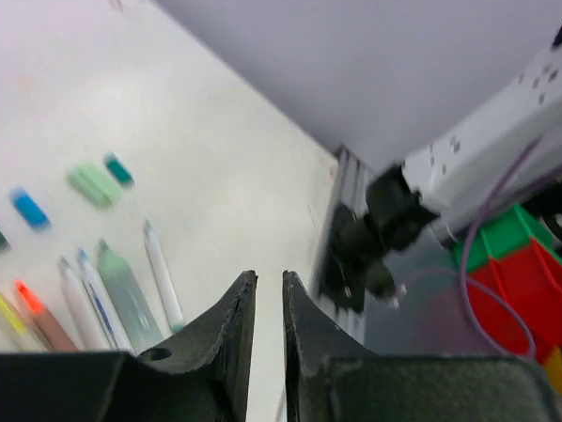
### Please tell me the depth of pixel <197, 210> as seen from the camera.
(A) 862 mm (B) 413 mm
B

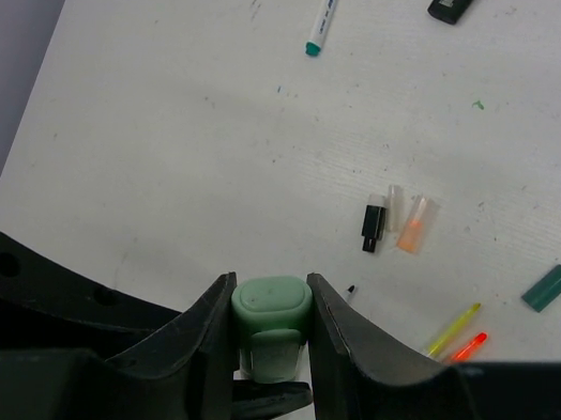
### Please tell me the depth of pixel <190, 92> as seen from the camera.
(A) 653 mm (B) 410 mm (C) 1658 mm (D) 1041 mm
B

